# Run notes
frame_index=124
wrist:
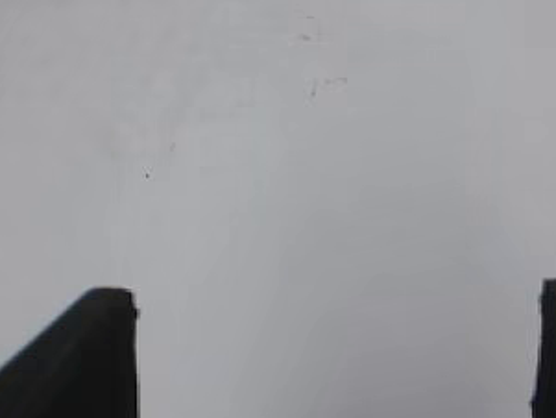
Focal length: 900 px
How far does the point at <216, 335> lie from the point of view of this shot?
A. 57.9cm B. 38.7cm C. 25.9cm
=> B. 38.7cm
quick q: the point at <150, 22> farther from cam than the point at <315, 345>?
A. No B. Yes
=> B. Yes
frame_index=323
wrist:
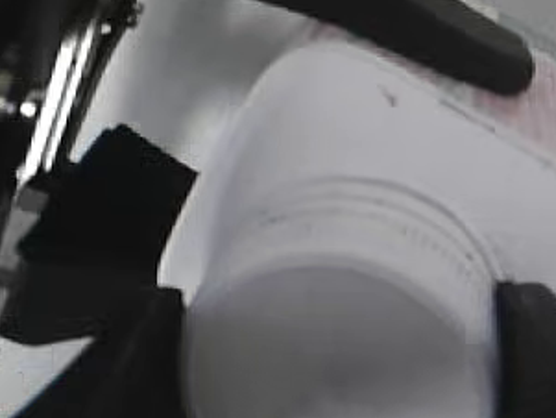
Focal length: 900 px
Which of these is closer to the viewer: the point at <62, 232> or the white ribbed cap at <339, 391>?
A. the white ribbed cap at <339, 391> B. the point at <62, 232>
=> A. the white ribbed cap at <339, 391>
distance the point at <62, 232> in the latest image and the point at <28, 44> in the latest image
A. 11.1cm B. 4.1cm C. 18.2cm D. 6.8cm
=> B. 4.1cm
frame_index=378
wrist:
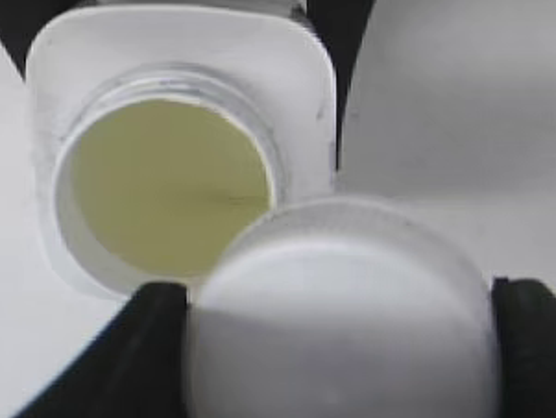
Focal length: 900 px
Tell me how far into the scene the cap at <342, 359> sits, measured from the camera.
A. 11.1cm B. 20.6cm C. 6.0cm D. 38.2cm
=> A. 11.1cm
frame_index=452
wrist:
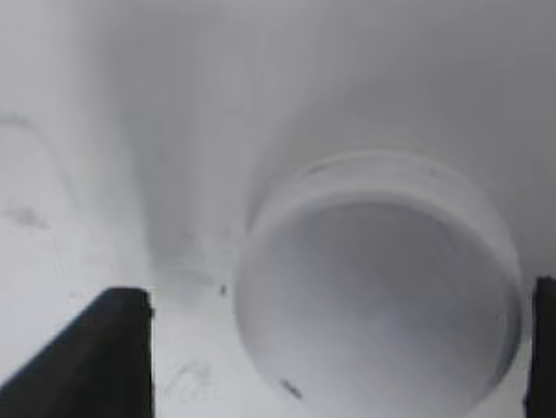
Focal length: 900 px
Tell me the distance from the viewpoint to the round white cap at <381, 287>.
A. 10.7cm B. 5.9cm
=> A. 10.7cm
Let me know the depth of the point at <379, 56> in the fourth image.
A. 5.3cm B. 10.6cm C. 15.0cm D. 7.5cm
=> B. 10.6cm
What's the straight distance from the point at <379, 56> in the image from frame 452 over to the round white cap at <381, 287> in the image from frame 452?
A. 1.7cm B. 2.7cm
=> B. 2.7cm
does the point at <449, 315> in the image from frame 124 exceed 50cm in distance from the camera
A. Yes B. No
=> B. No
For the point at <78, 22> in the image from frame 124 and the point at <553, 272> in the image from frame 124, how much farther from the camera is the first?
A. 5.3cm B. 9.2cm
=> B. 9.2cm
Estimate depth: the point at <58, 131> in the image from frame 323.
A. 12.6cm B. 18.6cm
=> B. 18.6cm
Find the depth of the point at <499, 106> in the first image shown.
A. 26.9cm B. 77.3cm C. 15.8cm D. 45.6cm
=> D. 45.6cm
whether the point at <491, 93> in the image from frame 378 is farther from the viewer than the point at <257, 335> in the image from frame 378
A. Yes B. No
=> A. Yes
